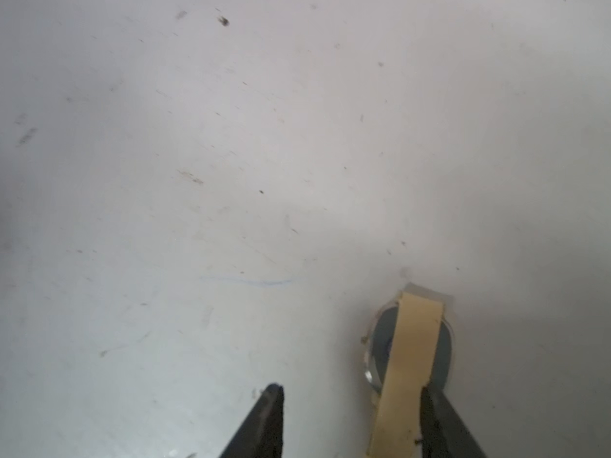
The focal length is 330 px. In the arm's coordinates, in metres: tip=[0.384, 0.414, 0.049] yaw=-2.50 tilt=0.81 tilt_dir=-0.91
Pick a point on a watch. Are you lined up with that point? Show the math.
Watch: pixel (408, 355)
Spot straight below the gripper: (355, 386)
Gap right in the image ≈ 0.019 m
Gap up in the image ≈ 0.011 m
Image right, in the arm's axes = (cos(yaw), sin(yaw)) = (cos(-2.50), sin(-2.50)) = (-0.801, -0.598)
Image up, in the arm's axes = (-sin(yaw), cos(yaw)) = (0.598, -0.801)
Move = gap right × image right + gap up × image up = 0.019 × (-0.801, -0.598) + 0.011 × (0.598, -0.801) = (-0.009, -0.020) m
Goal = tip + move = (0.384, 0.414) + (-0.009, -0.020) = (0.375, 0.394) m
Distance to move = √((-0.009)² + (-0.020)²) = 0.022 m
Lined up (within 0.02 m)? 0.022 ≥ 0.02, so no
